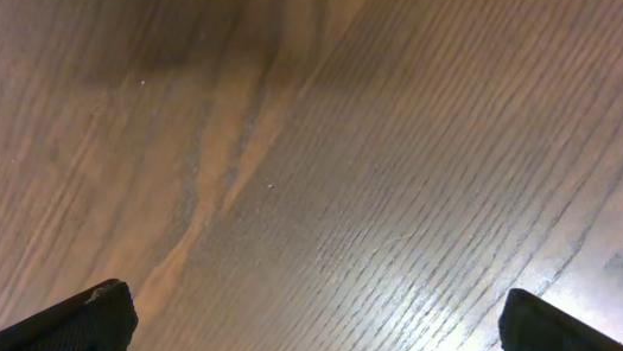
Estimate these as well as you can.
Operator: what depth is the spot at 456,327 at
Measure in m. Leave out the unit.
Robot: 0.213
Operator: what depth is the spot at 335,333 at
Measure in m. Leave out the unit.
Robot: 0.220
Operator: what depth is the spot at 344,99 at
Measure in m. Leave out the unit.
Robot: 0.199
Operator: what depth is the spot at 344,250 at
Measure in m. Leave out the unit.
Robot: 0.212
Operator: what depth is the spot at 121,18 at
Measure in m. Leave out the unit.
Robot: 0.204
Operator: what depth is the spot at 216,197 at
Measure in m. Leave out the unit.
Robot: 0.215
